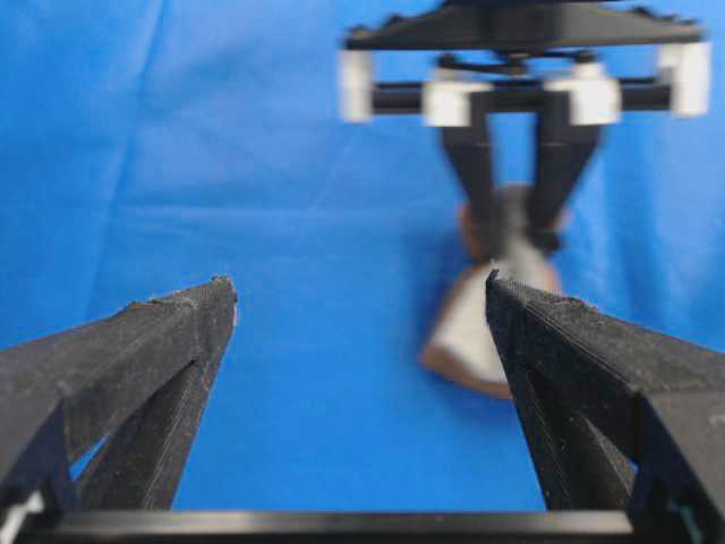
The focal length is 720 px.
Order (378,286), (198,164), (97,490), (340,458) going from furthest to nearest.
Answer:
(198,164) → (378,286) → (340,458) → (97,490)

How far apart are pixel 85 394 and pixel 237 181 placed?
31.4 centimetres

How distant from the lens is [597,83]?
265 millimetres

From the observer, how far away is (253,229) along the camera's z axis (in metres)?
0.388

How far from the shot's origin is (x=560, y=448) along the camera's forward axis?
0.128m

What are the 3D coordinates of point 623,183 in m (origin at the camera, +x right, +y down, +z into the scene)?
(0.146, -0.045, 0.384)

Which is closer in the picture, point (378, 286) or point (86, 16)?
point (378, 286)

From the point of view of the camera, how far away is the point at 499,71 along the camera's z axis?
0.279 metres

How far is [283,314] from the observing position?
36.3cm

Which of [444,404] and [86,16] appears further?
[86,16]

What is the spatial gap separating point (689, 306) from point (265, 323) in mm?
207

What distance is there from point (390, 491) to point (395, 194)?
0.157 meters

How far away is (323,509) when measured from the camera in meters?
0.327

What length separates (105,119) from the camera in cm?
43.1

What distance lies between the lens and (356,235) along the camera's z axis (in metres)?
0.382

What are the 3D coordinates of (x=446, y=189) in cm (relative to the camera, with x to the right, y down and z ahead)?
(5.2, -4.2, 39.1)

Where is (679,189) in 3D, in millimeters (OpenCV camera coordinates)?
(174, -41, 380)

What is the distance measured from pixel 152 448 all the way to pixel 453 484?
0.699ft

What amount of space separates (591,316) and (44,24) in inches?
18.05

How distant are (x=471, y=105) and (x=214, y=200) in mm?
177

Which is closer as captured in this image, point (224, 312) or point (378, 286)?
point (224, 312)

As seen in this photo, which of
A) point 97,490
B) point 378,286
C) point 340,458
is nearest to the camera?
point 97,490

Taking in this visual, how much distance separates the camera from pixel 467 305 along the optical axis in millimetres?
330
